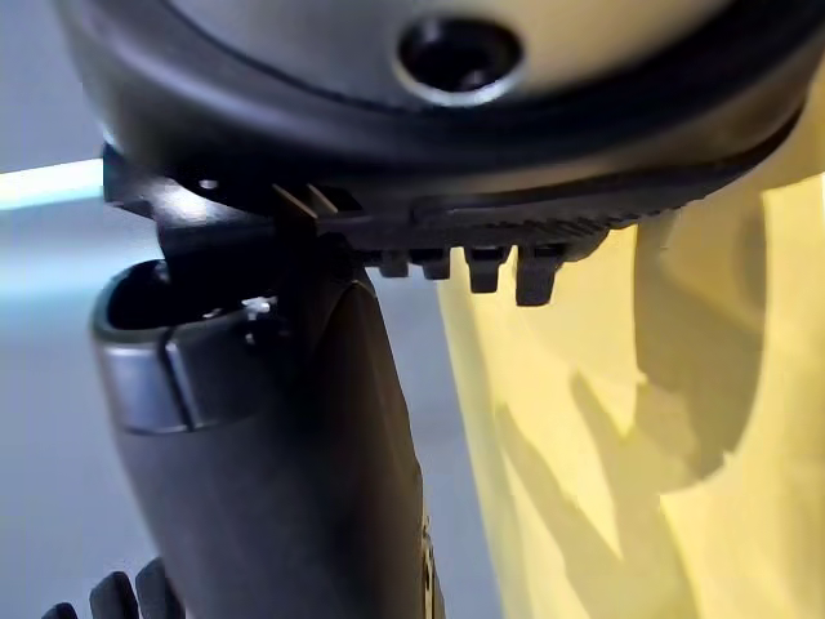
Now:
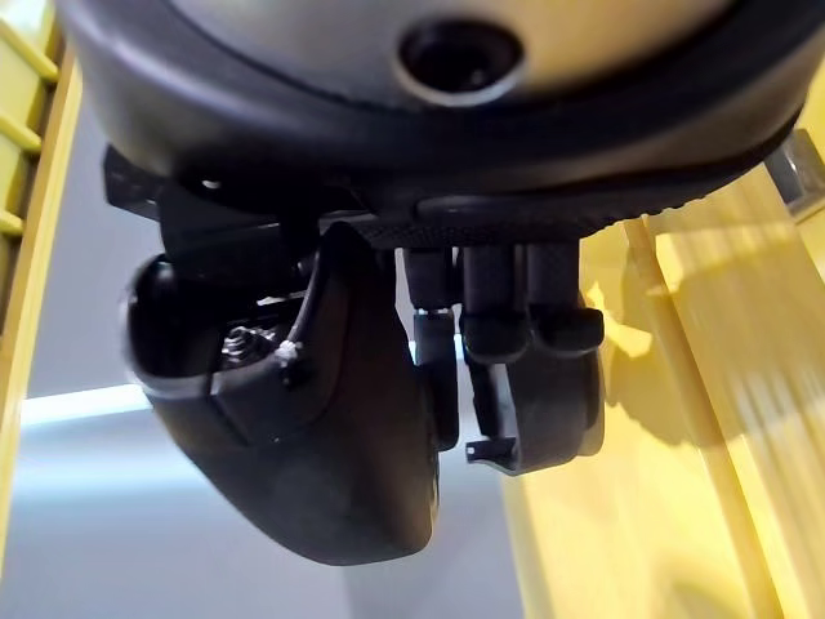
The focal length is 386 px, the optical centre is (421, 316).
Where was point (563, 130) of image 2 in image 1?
on the gripper
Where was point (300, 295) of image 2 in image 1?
moved
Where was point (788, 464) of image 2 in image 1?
out of view
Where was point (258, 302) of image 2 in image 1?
moved
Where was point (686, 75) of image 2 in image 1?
on the gripper
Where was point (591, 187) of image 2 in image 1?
on the gripper
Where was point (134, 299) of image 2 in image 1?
on the gripper
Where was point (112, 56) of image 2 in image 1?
on the gripper
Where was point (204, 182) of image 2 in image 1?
on the gripper
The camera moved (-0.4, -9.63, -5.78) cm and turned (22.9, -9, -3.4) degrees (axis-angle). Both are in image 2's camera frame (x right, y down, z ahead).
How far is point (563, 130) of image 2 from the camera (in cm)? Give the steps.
Match in image 1: it moves with the camera, so can't triangulate
Estimated depth ~ 5.1 cm
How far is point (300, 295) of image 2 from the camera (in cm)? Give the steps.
Match in image 1: it moved, so can't triangulate
Estimated depth ~ 5.9 cm
